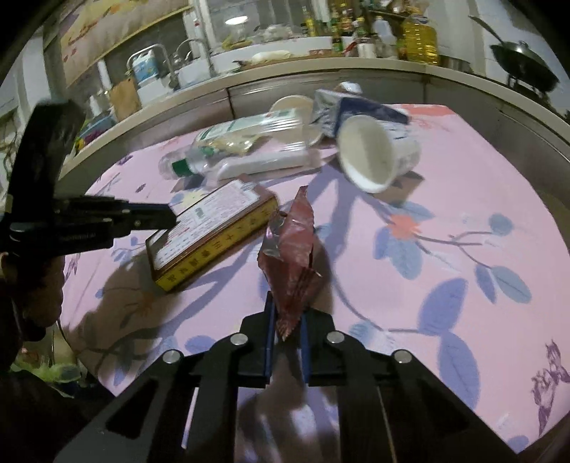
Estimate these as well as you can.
**Question:** Which is nearer in depth, pixel (136, 127) or pixel (436, 183)?
**Answer:** Pixel (436, 183).

**Question:** I'd like the distance from the camera to pixel (401, 90). Answer in millimetres. A rough figure will do.
**Answer:** Approx. 601 mm.

**Question:** Looking at this photo, what's the depth of pixel (219, 100), in millimetres? A rough figure will do.
**Answer:** Approx. 581 mm.

**Question:** Estimate how far from the lens pixel (358, 238) is. Answer in millimetres. A rough figure will do.
**Answer:** Approx. 163 mm.

